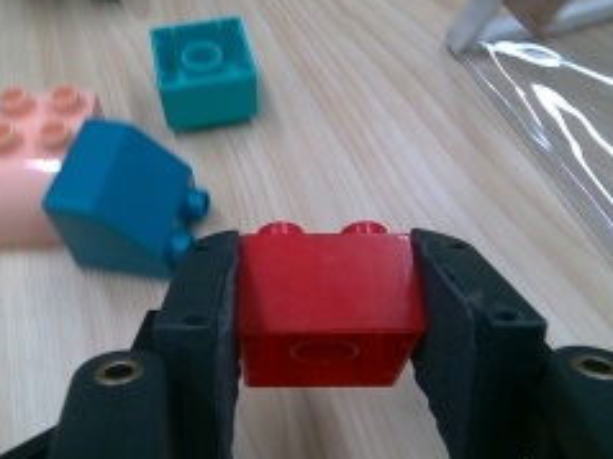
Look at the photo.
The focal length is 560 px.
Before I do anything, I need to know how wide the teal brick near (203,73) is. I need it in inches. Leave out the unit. 1.3
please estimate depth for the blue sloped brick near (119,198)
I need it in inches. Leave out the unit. 5.7
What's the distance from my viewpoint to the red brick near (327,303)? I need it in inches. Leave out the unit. 3.5
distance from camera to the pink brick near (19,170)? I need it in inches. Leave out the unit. 6.3
